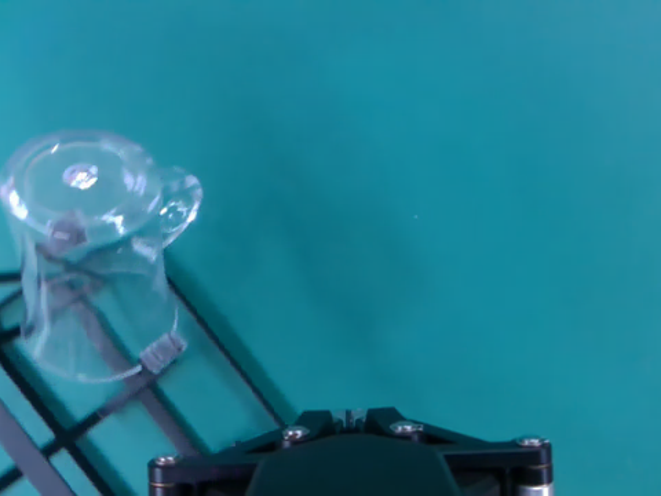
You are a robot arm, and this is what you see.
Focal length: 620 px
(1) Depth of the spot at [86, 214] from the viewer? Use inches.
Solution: 12.1 inches.
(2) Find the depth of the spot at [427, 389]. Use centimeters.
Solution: 45.0 centimeters.
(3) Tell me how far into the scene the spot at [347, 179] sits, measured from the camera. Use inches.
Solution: 17.6 inches.
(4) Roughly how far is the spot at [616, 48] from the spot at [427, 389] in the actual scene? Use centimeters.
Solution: 28.2 centimeters.
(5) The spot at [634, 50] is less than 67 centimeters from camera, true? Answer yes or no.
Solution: Yes.
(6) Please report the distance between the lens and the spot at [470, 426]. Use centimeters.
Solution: 45.0 centimeters.
